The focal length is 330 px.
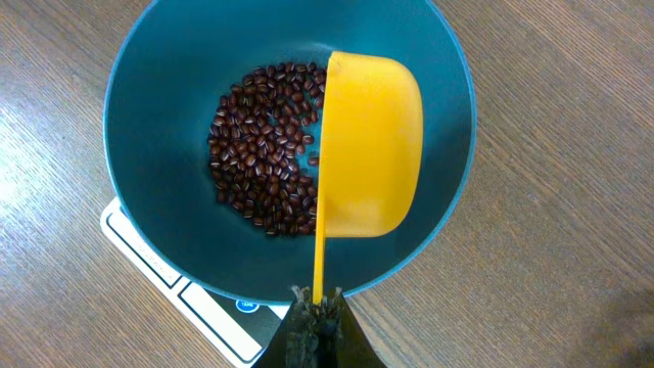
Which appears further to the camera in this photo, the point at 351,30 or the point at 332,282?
the point at 351,30

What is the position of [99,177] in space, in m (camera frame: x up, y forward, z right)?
(0.005, 0.249, -0.170)

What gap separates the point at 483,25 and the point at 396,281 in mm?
211

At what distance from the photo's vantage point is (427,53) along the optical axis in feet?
0.537

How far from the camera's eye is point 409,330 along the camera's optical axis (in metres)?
0.238

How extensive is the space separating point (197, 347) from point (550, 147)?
30.1 centimetres

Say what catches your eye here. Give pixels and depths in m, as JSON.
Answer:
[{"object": "bowl", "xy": [154, 93], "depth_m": 0.173}, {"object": "yellow scoop", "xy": [368, 144], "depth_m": 0.100}, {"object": "beans", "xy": [261, 153], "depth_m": 0.205}]

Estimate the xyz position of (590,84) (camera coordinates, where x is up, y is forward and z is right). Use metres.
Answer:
(0.077, 0.256, 0.207)

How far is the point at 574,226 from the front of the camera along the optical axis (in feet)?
0.804

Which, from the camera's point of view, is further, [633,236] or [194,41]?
[633,236]

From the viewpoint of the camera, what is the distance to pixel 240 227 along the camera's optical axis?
19.9 cm

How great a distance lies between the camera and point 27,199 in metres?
0.248

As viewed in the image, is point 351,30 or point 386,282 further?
point 386,282

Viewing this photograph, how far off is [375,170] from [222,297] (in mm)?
169

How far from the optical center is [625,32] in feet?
0.852

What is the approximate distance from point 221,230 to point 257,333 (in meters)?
0.081

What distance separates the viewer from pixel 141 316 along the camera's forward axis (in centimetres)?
24.0

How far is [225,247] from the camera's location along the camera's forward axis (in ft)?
0.581
